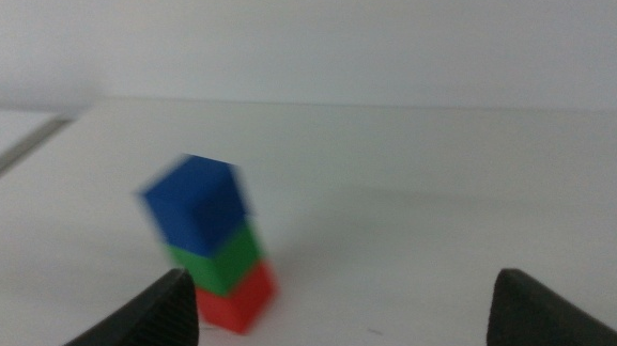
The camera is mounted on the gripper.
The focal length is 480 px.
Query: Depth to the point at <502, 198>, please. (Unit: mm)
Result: 467 mm
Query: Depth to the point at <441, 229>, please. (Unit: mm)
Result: 449 mm
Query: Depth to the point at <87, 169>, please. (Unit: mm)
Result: 660 mm
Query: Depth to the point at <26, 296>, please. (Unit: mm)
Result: 488 mm
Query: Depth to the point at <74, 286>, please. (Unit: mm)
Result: 484 mm
